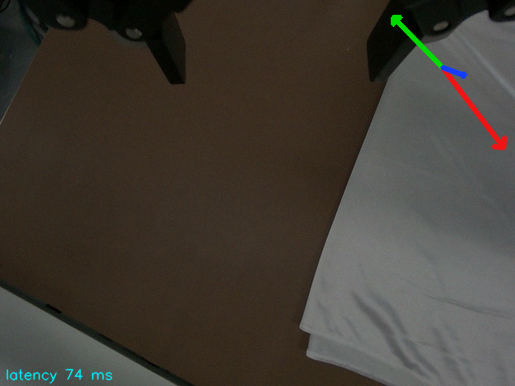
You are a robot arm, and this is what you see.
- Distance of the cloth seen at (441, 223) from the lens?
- Roughly 54.6 centimetres.
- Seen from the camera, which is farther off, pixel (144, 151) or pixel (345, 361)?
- Probably pixel (144, 151).
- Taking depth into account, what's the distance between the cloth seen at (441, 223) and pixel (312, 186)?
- Straight line: 23.6 centimetres.
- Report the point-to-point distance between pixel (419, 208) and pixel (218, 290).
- Looks like 39.2 centimetres.
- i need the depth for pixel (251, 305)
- 56.5 centimetres or so.
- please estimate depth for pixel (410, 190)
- I'd estimate 56.0 centimetres.
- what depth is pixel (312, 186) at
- 58.1 centimetres from the camera.
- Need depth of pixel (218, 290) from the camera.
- Estimated at 57.5 centimetres.
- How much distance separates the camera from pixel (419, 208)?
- Close to 55.4 centimetres.
